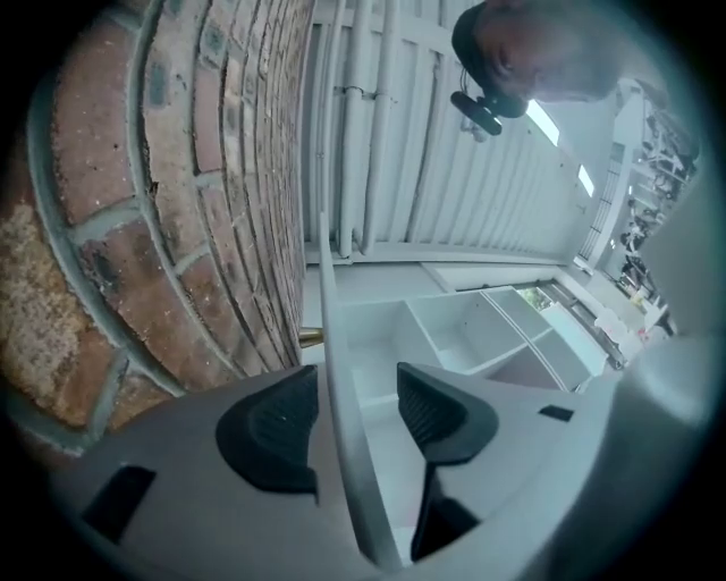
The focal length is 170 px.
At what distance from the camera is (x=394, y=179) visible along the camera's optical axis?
1.239 metres

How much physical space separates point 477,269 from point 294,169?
1917 mm

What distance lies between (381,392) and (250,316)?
1.762ft

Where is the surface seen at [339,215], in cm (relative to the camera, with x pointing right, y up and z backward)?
(-12.7, 42.0, -95.8)

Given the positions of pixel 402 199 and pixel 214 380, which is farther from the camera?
pixel 402 199

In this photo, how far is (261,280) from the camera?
0.289 meters

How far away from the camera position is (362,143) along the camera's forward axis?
804 millimetres

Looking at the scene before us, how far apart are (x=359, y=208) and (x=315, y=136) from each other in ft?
1.928

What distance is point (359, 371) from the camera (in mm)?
618

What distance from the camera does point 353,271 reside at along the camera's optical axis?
1365 mm

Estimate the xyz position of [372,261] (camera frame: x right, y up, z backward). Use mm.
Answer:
(96, 211, -1434)

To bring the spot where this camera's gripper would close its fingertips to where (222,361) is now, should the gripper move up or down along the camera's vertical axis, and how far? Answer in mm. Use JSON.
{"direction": "down", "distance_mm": 25}

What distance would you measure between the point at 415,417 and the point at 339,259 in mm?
1103

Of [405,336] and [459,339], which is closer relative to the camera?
[405,336]

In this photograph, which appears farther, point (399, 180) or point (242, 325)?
point (399, 180)

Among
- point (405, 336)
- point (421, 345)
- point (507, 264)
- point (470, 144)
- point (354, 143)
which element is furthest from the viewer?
point (507, 264)

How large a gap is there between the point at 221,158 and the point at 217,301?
0.158 meters

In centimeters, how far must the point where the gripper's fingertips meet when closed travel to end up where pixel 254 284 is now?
24.1

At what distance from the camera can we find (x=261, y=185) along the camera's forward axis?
0.887 feet

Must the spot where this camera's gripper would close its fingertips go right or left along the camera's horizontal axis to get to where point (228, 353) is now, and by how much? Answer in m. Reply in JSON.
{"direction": "left", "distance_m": 0.156}

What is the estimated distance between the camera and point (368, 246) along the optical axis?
43.37 inches

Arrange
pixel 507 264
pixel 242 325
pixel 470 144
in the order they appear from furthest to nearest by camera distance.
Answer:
pixel 507 264 → pixel 470 144 → pixel 242 325

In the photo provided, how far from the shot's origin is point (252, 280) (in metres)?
0.247

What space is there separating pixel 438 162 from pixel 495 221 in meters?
1.136

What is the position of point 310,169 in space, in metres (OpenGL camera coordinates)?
(-0.360, 0.826, -1.046)

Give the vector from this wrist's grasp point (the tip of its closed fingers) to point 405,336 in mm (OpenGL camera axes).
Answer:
(155, -131, -495)

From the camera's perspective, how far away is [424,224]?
1.550m
